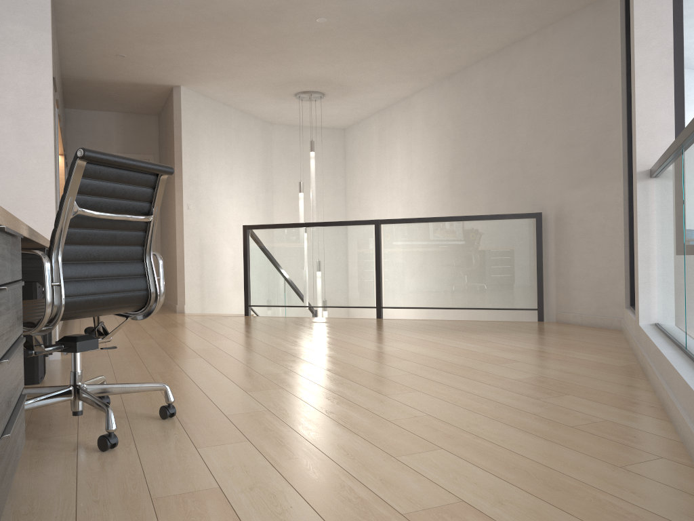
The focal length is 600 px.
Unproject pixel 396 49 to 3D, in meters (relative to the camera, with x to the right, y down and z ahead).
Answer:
(0.50, -2.12, 6.02)

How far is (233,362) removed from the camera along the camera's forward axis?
144 inches

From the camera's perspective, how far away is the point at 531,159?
5.72 m

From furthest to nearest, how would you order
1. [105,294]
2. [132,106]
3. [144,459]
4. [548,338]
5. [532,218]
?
[132,106]
[532,218]
[548,338]
[105,294]
[144,459]

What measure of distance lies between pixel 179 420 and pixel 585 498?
1505 mm

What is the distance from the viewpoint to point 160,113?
829 cm

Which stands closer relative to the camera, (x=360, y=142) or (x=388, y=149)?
(x=388, y=149)

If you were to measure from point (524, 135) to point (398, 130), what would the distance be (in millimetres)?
2575

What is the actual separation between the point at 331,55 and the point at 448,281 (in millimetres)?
2595

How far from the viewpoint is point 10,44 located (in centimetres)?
380

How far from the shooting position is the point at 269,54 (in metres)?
6.11

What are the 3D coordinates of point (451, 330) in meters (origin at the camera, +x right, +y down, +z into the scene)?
(0.87, 0.58, 5.03)

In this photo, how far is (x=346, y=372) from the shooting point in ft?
10.7

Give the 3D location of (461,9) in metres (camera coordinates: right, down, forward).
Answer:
(0.97, -2.12, 5.07)

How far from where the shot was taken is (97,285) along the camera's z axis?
2.13m

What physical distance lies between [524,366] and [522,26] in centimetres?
353

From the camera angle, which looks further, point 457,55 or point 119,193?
point 457,55

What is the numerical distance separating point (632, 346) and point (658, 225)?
87 cm

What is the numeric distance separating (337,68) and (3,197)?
3.87m

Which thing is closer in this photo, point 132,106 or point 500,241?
point 500,241

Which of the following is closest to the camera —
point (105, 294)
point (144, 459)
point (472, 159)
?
point (144, 459)

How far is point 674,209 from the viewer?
9.08 feet

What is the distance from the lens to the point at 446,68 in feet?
21.9
